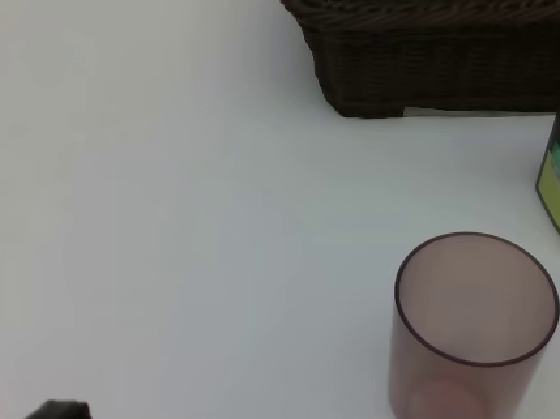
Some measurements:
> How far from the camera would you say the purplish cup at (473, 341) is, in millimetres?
around 390 millimetres
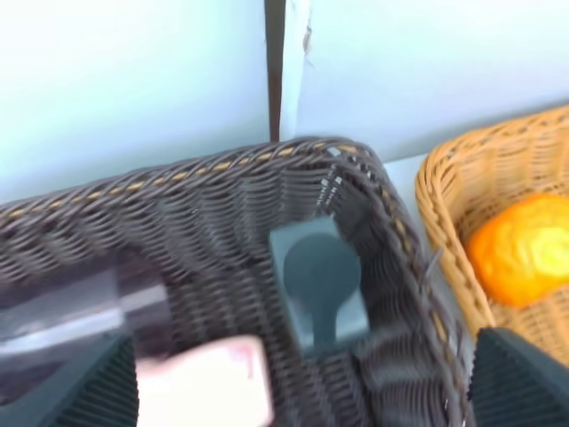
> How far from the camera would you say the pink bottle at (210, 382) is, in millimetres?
around 293 millimetres
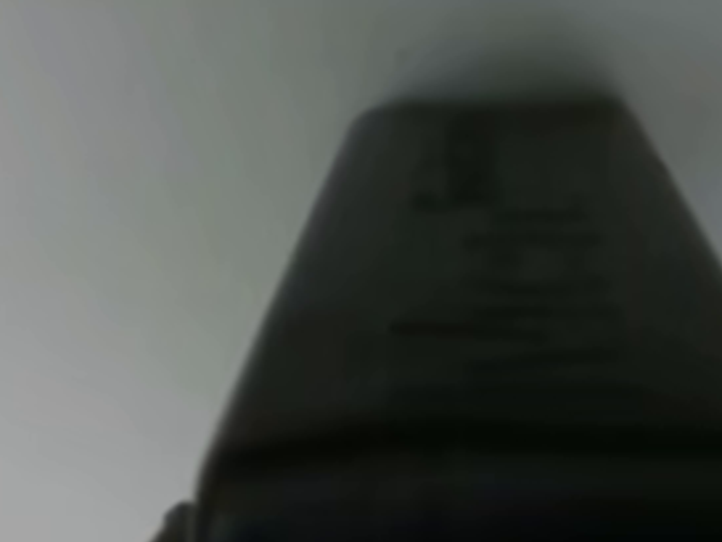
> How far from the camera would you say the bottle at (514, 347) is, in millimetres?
around 90 millimetres
